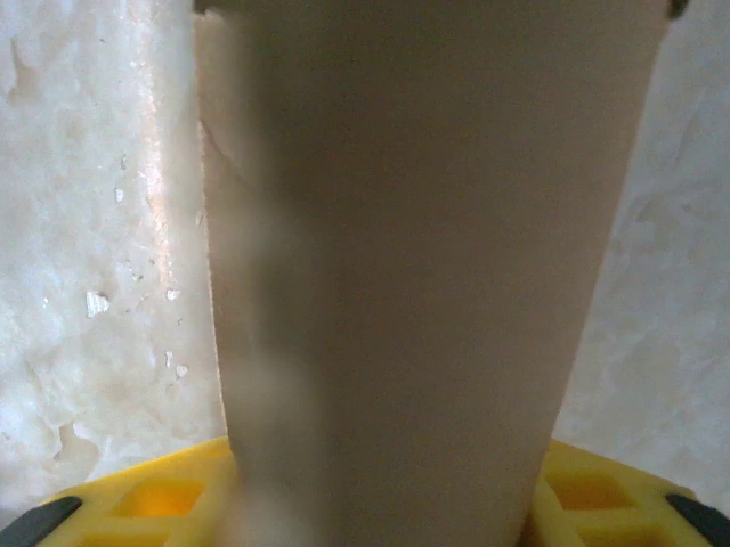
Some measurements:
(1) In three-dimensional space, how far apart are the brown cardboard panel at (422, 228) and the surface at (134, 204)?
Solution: The distance separating the brown cardboard panel at (422, 228) and the surface at (134, 204) is roughly 206 mm.
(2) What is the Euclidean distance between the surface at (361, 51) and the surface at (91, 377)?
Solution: The estimated distance from the surface at (91, 377) to the surface at (361, 51) is 275 mm.
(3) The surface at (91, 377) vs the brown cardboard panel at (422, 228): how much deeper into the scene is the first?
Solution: The difference in camera distance, the surface at (91, 377) minus the brown cardboard panel at (422, 228), is 206 mm.
